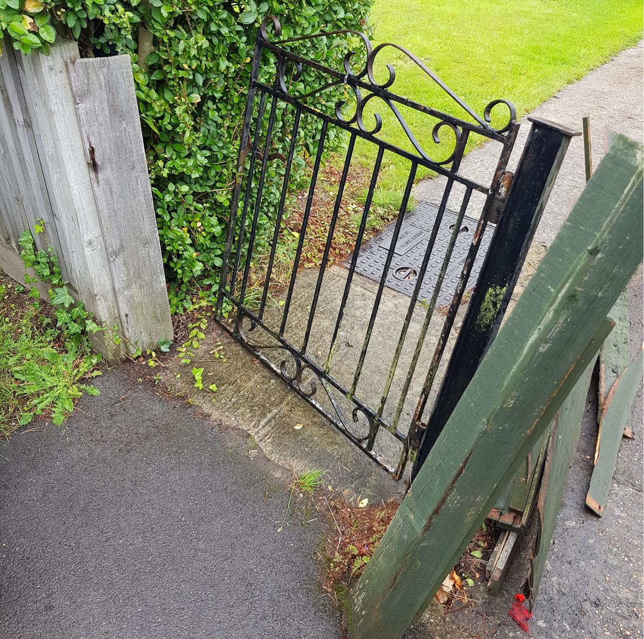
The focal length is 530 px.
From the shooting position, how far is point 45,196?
100 inches

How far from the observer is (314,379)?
9.73 ft

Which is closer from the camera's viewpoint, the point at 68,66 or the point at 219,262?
the point at 68,66

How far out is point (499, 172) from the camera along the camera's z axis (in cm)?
168

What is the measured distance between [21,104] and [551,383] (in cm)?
240

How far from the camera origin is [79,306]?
109 inches

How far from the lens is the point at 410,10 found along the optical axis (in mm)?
8656

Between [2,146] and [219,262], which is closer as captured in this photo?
[2,146]

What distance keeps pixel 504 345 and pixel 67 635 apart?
1.90 meters

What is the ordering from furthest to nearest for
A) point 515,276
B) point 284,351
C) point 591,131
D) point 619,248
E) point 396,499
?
point 591,131 > point 284,351 > point 396,499 > point 515,276 > point 619,248

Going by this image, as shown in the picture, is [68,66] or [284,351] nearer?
[68,66]

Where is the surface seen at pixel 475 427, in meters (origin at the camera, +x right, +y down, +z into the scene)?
(0.39, 0.28, 1.37)

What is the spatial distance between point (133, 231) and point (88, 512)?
132 cm

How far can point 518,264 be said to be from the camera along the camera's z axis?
1.69m

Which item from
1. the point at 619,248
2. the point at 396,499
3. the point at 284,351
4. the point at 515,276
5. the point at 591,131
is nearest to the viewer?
the point at 619,248

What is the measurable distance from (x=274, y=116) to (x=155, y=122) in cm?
59

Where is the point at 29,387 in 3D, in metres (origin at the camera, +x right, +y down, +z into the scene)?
(-1.51, 0.35, 2.76)

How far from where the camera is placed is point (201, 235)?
3057 millimetres

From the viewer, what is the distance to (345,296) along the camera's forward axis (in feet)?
8.09

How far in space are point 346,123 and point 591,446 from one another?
2202 millimetres

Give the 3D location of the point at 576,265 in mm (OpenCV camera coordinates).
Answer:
(525, -112, 1100)

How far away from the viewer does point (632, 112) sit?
21.9 feet

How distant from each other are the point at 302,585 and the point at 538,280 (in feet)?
5.38
